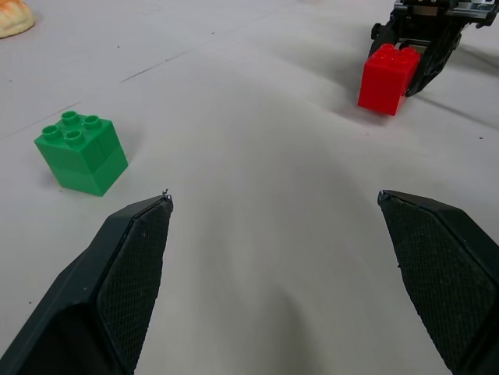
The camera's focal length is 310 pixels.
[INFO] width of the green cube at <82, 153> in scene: 5 cm.
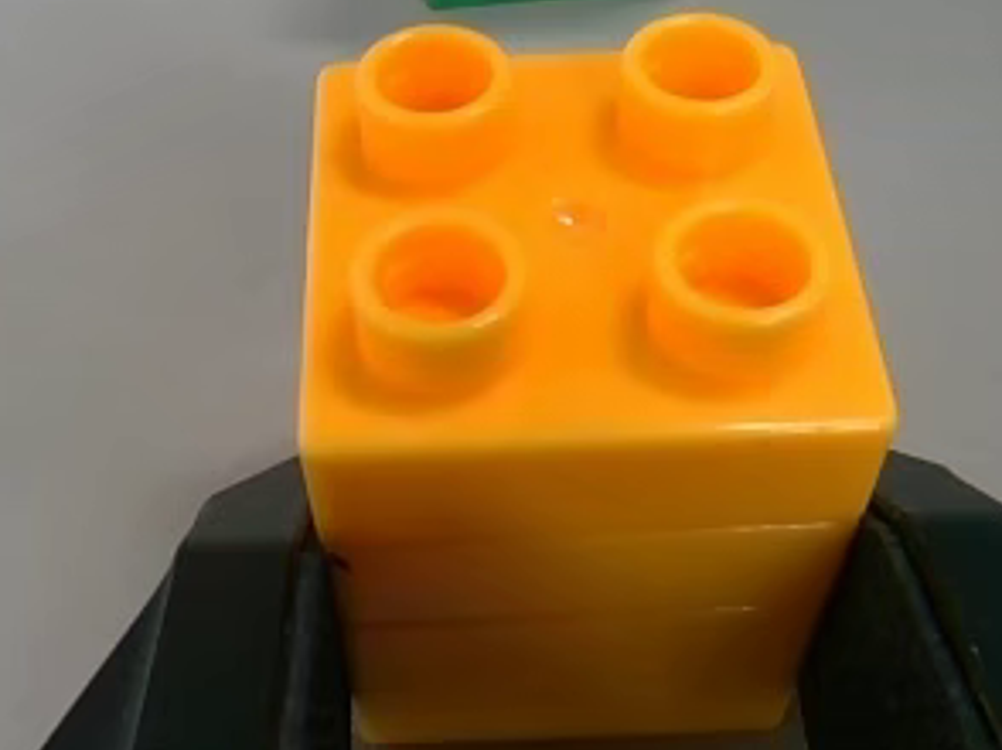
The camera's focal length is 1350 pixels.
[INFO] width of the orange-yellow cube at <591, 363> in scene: 3 cm.
